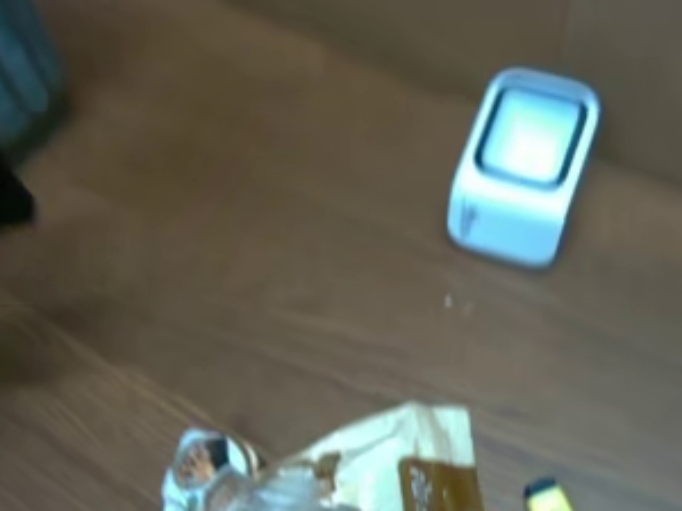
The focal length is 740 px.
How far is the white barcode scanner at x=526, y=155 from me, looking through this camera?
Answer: 561 millimetres
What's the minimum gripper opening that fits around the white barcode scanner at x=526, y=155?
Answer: 89 millimetres
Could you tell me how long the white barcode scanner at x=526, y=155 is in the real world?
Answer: 146 millimetres
